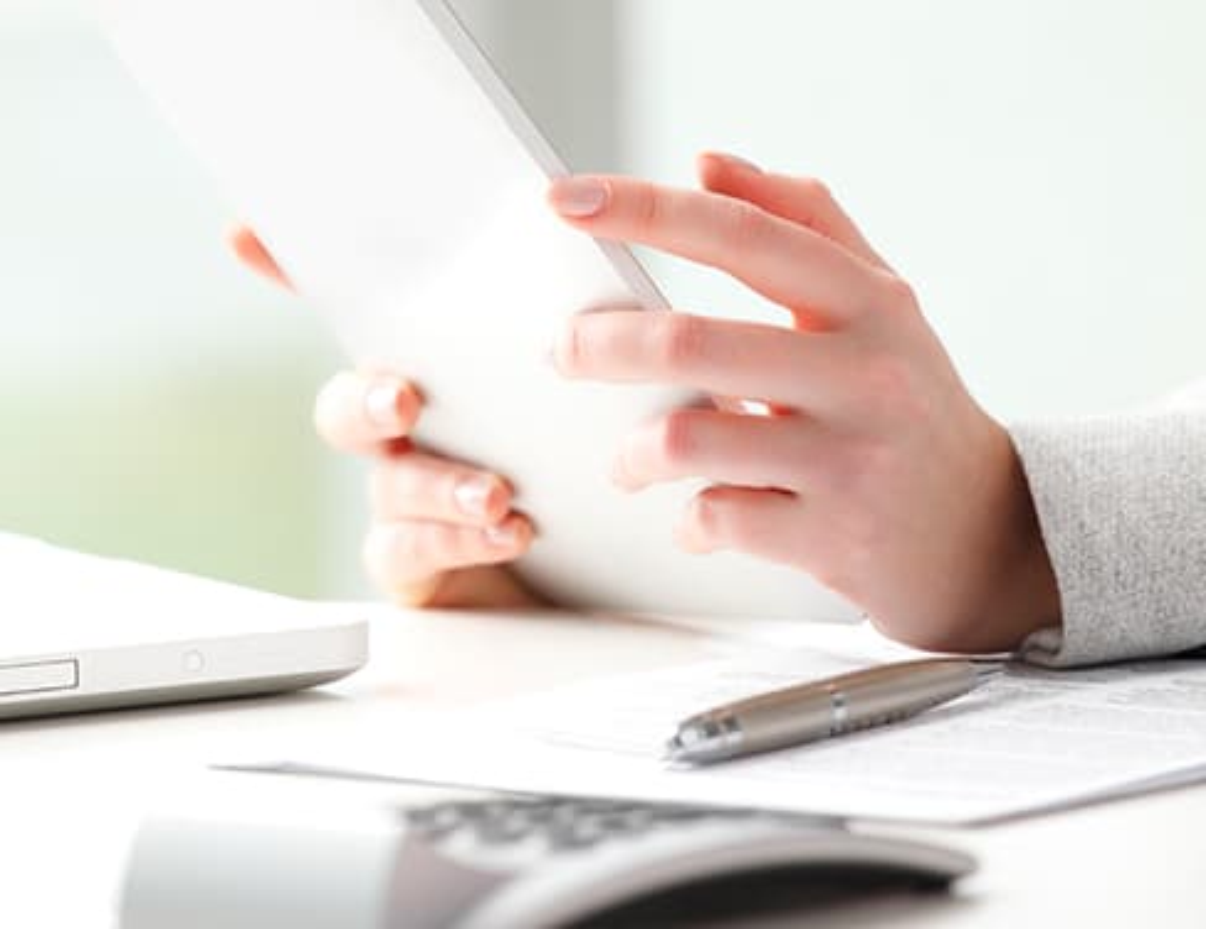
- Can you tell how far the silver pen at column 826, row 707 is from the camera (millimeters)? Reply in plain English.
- Seen from the camera, the silver pen at column 826, row 707 lies at a depth of 1009mm.
